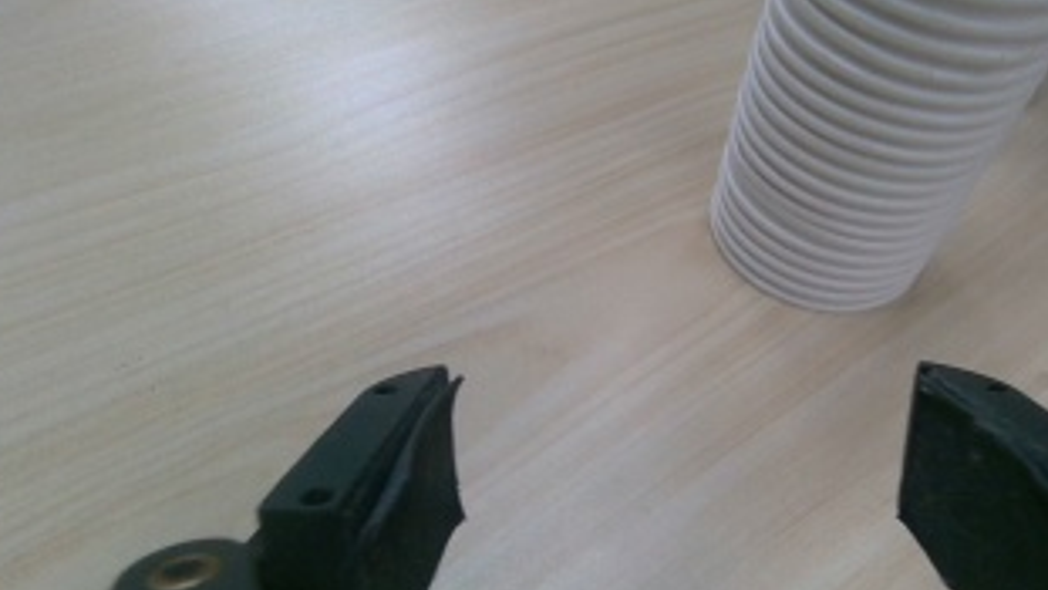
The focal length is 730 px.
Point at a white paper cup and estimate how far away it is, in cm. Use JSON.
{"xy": [904, 55], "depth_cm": 16.0}
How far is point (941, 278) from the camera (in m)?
0.244
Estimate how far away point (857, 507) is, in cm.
19.1
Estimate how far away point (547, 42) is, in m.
0.298
